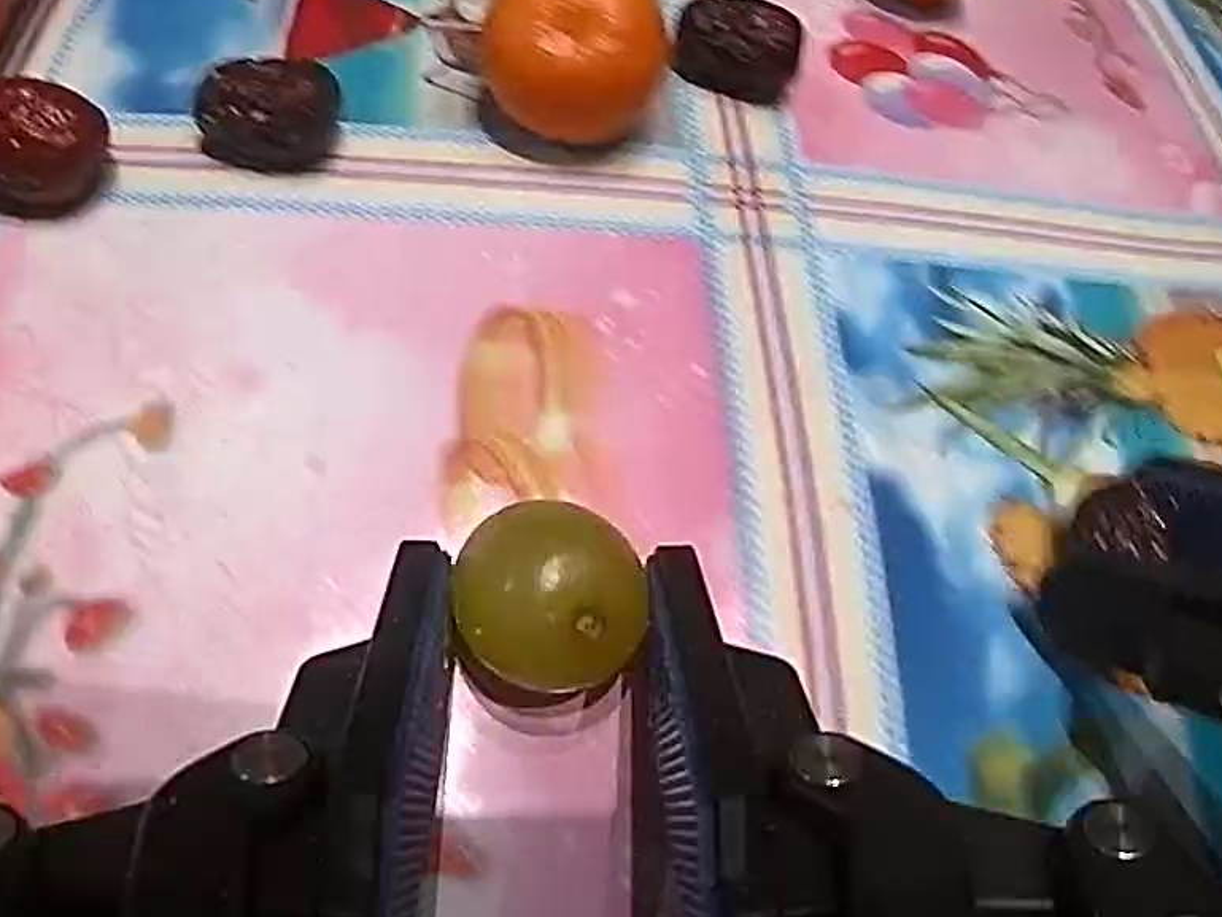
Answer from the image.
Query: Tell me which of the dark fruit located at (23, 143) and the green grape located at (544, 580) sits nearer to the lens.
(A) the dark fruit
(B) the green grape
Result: B
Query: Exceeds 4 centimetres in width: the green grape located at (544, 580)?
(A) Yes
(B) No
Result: B
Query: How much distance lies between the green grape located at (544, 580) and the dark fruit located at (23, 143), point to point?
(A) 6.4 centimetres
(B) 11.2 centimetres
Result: B
